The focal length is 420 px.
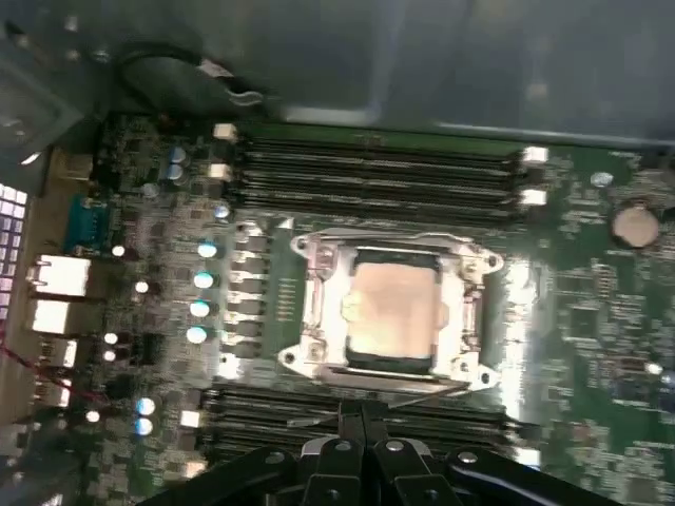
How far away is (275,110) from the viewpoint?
0.712ft

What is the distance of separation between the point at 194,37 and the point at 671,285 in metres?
0.252

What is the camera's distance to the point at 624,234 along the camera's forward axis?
0.702 ft

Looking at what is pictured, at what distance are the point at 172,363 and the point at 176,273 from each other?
47 millimetres

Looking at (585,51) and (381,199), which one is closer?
(585,51)

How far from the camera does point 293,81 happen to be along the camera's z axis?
18.7 centimetres

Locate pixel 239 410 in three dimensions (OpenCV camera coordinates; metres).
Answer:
(-0.048, 0.077, 0.210)

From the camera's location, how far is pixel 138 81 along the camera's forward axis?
0.193 meters

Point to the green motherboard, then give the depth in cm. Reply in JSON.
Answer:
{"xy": [592, 316], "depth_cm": 21.1}

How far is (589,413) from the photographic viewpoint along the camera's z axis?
0.674ft

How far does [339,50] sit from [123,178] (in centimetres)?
14.2

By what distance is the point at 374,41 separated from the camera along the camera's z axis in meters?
0.151

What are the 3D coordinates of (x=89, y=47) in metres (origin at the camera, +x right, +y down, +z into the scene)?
(-0.100, -0.086, 0.168)

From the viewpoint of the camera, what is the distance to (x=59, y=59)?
6.68 inches

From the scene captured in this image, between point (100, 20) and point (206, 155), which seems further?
point (206, 155)

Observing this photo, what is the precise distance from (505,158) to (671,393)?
142 millimetres

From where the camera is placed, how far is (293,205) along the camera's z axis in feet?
0.730

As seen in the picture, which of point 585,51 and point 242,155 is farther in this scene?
point 242,155
